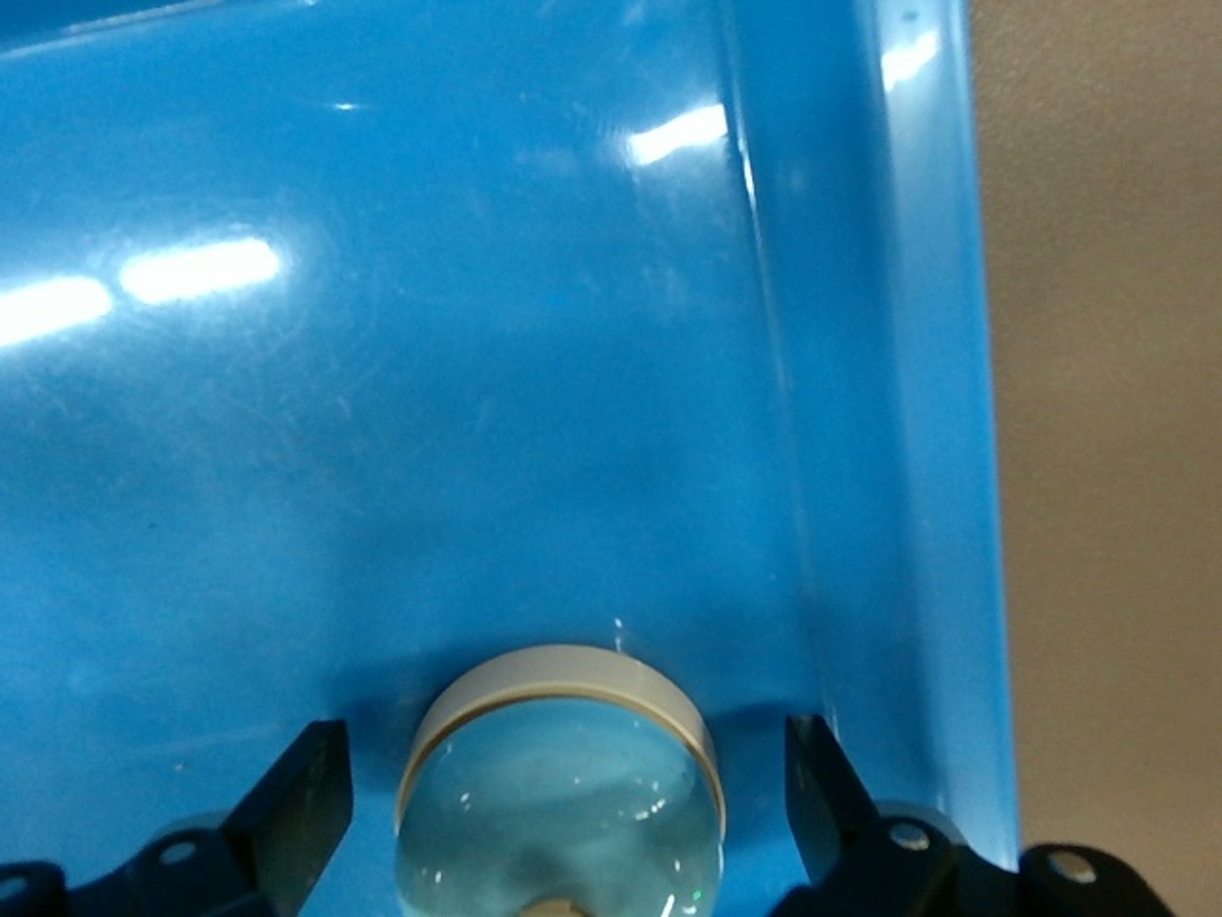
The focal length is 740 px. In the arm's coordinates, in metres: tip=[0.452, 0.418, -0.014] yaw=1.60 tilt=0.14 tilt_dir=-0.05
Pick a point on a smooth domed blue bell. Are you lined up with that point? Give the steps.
Smooth domed blue bell: at (560, 793)
Spot straight below the gripper: (566, 730)
Error right in the image ≈ 0.002 m
Error up in the image ≈ 0.014 m, ignoring height (the point only appears below the landing spot because of the viewpoint)
Image right, in the arm's axes = (cos(yaw), sin(yaw)) = (cos(1.60), sin(1.60)) = (-0.029, 1.000)
Image up, in the arm's axes = (-sin(yaw), cos(yaw)) = (-1.000, -0.029)
Move = error right · image right + error up · image up = 0.002 · (-0.029, 1.000) + 0.014 · (-1.000, -0.029) = (-0.014, 0.002) m
Goal = tip + move = (0.452, 0.418) + (-0.014, 0.002) = (0.438, 0.420) m
Length of the move = √((-0.014)² + 0.002²) = 0.014 m
Lined up (within 0.02 m)? 0.014 < 0.02, so yes
